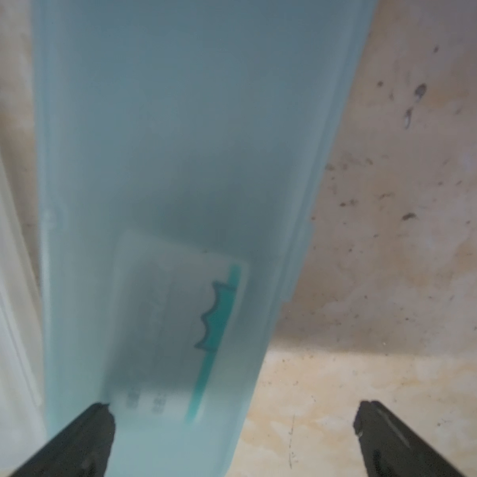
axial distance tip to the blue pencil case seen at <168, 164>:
0.9 inches
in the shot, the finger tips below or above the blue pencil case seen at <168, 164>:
below
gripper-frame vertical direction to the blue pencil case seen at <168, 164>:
up
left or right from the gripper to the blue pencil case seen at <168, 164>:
left
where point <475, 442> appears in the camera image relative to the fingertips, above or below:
below
